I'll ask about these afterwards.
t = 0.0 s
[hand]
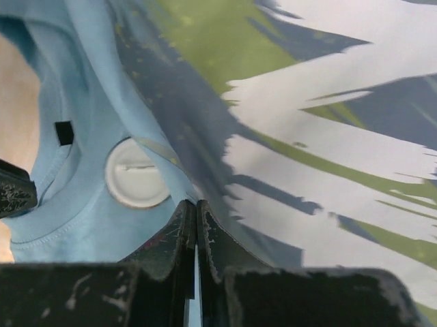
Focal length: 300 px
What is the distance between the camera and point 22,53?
About 19.7 centimetres
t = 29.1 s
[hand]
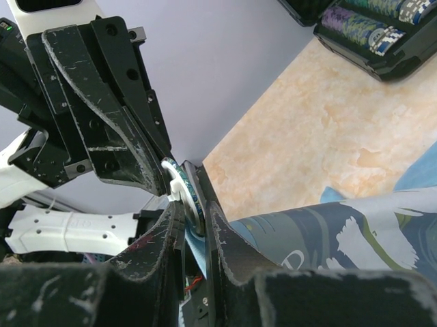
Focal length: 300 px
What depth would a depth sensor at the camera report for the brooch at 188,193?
About 14.0 centimetres
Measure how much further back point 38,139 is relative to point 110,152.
About 9.6 centimetres
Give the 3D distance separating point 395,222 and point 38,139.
About 32.7 centimetres
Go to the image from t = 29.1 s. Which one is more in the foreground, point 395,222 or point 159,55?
Point 395,222
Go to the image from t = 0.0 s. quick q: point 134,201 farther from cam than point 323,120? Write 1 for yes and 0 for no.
1
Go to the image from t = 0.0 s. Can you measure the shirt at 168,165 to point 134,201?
About 3.8 centimetres
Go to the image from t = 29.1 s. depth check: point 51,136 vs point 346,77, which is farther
Point 346,77
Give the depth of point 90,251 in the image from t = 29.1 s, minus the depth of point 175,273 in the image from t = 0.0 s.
39.7 centimetres
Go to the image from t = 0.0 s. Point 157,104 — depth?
About 17.4 centimetres
